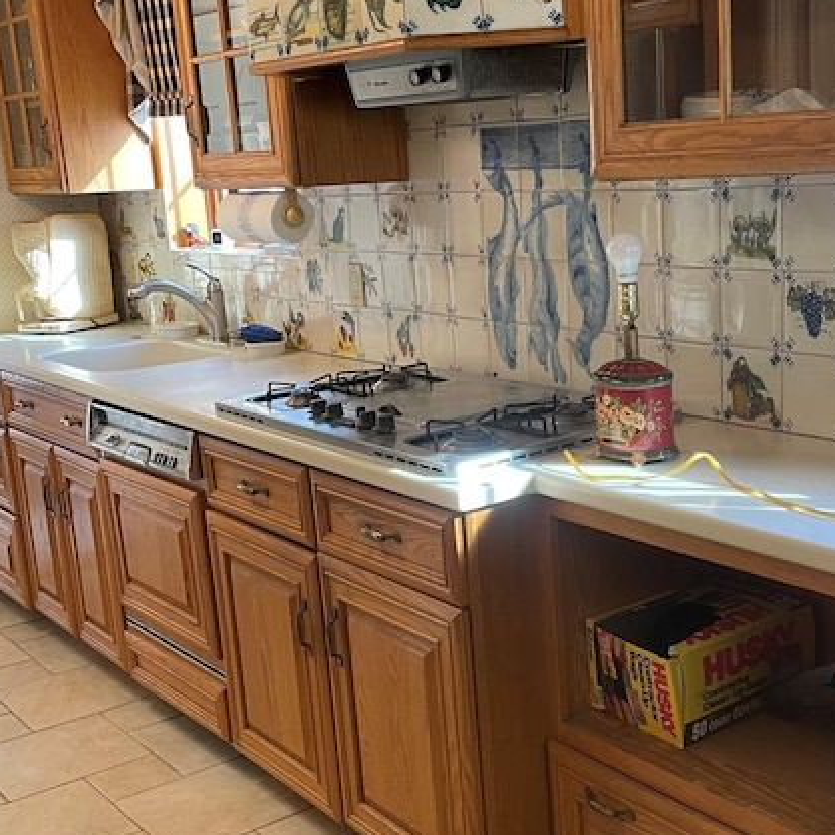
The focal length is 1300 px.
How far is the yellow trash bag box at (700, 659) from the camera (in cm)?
213.9
